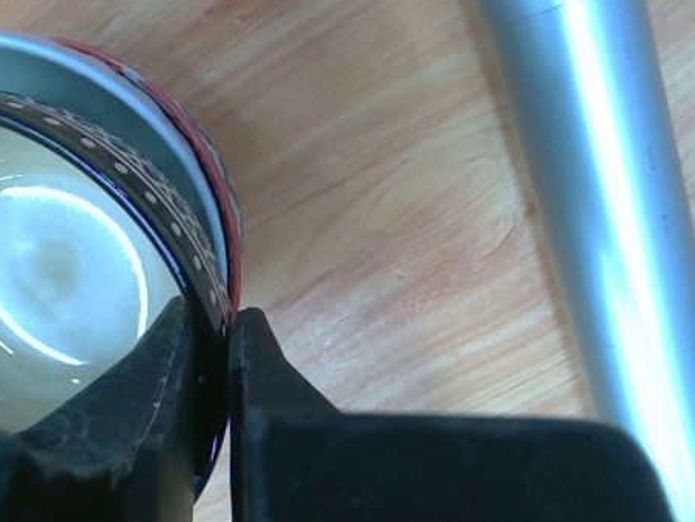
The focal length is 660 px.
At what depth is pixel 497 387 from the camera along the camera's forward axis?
8.62 inches

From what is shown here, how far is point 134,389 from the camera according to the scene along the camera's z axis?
0.291 ft

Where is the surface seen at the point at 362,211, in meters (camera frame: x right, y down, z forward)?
(0.004, -0.016, 0.212)

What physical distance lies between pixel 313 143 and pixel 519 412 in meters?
0.11

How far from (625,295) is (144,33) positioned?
0.532 ft

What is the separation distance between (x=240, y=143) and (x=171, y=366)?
0.13 m

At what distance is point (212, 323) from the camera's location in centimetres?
12.0

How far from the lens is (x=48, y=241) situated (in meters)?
0.16

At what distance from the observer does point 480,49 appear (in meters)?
0.19

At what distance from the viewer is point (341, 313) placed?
22.2 cm

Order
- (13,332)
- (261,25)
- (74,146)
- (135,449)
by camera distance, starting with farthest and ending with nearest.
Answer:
(261,25) → (13,332) → (74,146) → (135,449)

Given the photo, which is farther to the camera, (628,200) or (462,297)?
(462,297)

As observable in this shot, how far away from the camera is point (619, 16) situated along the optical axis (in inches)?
6.07

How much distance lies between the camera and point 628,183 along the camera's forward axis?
16.5 cm

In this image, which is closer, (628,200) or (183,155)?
(183,155)

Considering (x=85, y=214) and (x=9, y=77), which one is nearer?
(x=9, y=77)

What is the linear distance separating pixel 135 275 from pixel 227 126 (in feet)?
0.24

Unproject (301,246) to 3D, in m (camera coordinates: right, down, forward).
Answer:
(-0.016, -0.005, 0.218)

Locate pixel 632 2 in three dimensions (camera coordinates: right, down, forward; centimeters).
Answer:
(6.3, -5.8, 15.5)

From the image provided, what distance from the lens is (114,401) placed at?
8.4cm

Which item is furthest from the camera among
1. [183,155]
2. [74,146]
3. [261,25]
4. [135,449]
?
[261,25]

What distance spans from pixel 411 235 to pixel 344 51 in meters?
0.06

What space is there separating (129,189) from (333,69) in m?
0.11
